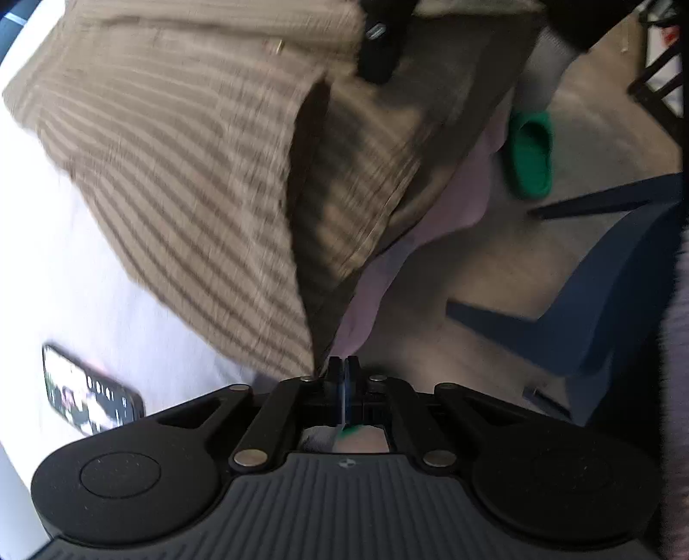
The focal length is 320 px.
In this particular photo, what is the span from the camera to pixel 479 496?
46 mm

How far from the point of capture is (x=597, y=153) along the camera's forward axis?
0.635 metres

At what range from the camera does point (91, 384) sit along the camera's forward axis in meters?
0.245

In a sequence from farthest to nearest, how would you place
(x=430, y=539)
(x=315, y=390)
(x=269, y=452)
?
(x=315, y=390) → (x=269, y=452) → (x=430, y=539)

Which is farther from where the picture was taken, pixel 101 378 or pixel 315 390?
pixel 101 378

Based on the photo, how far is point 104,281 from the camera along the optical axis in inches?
8.99

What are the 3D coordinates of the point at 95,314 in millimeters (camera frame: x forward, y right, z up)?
(234, -237, -27)

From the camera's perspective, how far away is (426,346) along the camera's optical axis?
68.8cm

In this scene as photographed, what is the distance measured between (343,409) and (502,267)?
68.6 centimetres

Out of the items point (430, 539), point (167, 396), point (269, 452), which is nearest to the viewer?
point (430, 539)

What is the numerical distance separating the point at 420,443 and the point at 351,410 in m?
0.038

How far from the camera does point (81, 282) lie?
23.6 cm

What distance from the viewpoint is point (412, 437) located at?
0.066 m

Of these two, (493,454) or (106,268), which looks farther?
(106,268)

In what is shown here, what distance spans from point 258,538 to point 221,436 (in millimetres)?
35

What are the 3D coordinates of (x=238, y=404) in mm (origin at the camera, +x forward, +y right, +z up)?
(83, -31, -34)

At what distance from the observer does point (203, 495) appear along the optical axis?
0.045 metres

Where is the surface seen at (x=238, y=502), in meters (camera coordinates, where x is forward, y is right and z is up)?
(0.046, -0.019, -0.039)

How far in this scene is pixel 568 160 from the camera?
670 millimetres

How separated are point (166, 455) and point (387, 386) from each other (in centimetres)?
6.9

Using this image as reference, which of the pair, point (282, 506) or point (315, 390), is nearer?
point (282, 506)
